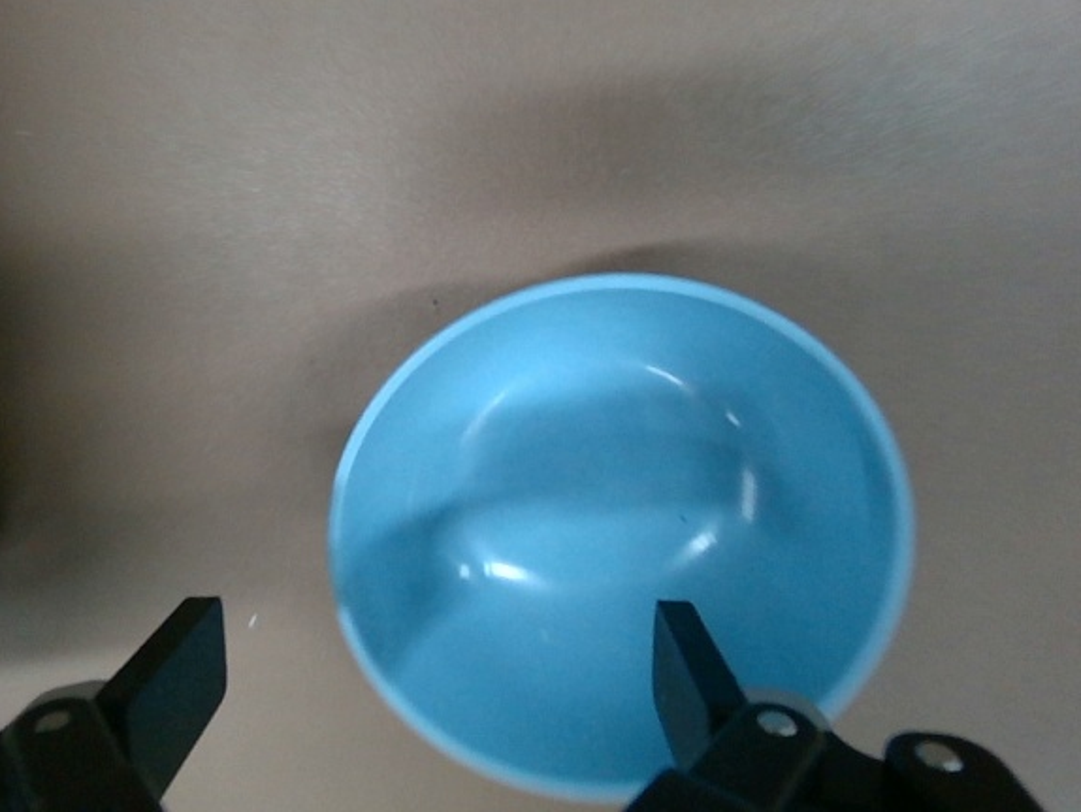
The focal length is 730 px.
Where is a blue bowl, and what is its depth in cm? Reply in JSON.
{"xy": [605, 445], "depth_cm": 20.2}
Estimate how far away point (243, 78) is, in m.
0.189
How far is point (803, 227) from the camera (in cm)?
19.3
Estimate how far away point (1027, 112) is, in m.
0.183
